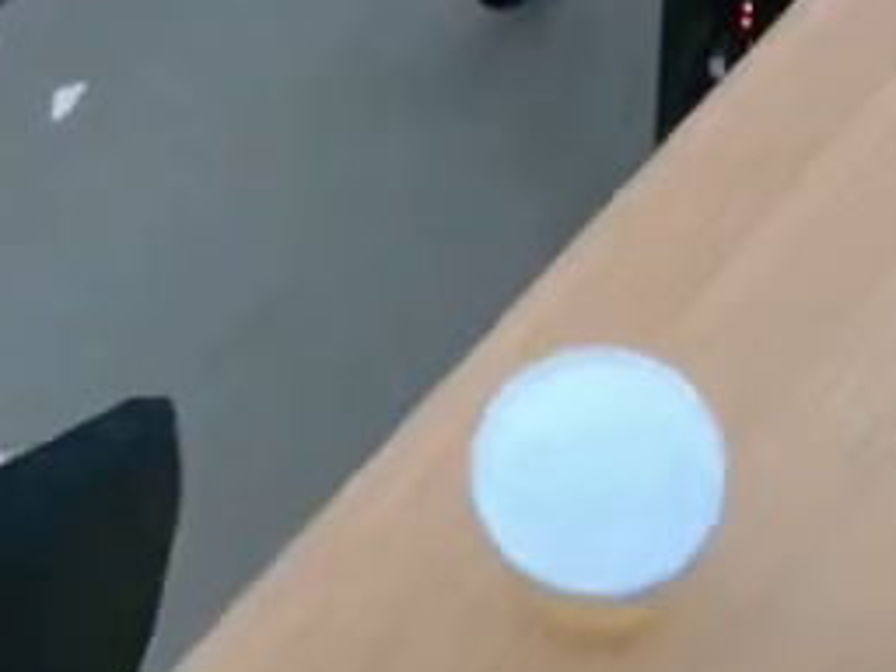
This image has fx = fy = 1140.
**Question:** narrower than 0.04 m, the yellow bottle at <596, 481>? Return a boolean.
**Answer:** true

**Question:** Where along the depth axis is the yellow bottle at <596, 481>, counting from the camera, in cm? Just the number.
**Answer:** 11

